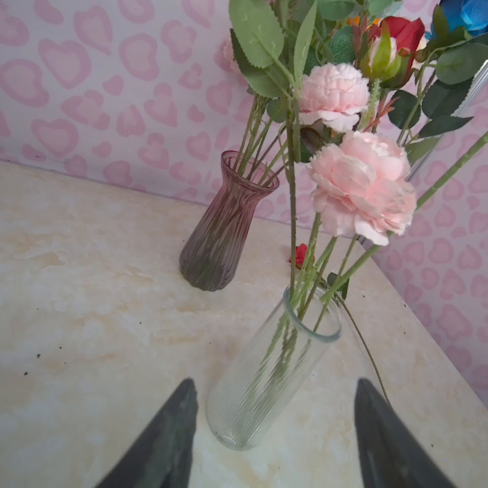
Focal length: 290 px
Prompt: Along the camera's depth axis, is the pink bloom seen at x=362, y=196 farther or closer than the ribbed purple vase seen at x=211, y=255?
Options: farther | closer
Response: closer

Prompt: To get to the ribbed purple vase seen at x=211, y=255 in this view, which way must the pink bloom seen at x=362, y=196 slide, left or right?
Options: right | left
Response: left

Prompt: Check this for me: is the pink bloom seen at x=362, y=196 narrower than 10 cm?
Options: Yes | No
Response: Yes

